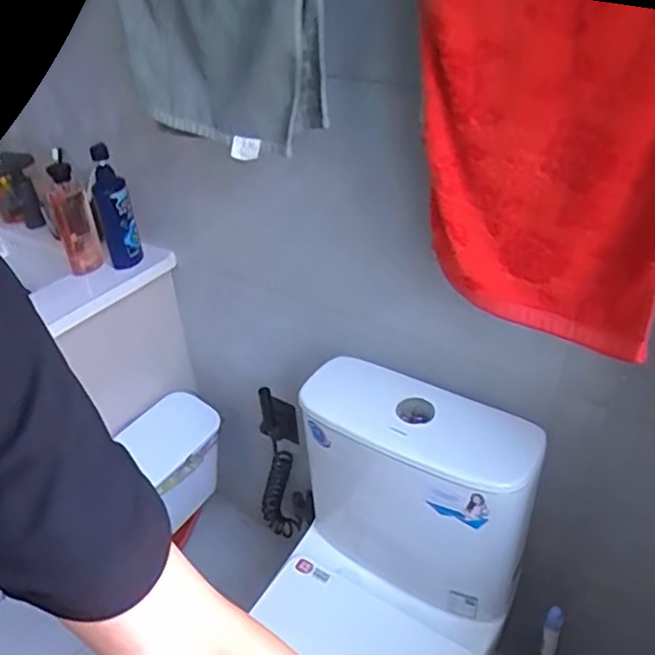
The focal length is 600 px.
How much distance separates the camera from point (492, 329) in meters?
0.908

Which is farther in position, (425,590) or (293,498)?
(293,498)

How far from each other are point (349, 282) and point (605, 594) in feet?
2.522

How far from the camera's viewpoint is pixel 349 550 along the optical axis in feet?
3.606

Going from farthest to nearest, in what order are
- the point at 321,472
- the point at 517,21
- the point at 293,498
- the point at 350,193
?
the point at 293,498 → the point at 321,472 → the point at 350,193 → the point at 517,21

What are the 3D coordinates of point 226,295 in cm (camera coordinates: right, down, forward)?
(-20.9, -6.6, 124.2)

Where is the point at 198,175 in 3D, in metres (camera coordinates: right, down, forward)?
(-0.250, -0.296, 1.170)

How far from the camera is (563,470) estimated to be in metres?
1.049

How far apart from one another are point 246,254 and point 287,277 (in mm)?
101

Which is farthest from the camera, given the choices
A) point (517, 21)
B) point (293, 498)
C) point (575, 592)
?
point (293, 498)

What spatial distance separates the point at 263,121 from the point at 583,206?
400mm

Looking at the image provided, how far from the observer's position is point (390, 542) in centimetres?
105.6

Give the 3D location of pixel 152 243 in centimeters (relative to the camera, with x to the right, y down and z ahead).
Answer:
(-35.3, -17.0, 121.0)

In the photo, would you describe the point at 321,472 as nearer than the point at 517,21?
No

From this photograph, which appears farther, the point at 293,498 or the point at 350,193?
the point at 293,498

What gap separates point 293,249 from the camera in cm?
111.1

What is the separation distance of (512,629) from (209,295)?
0.930 meters

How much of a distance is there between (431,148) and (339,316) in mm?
470

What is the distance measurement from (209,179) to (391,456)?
0.643 meters

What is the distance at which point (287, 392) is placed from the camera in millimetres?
1247

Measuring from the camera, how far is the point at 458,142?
644mm

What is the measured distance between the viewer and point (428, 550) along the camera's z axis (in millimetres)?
1010

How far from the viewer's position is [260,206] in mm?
1121
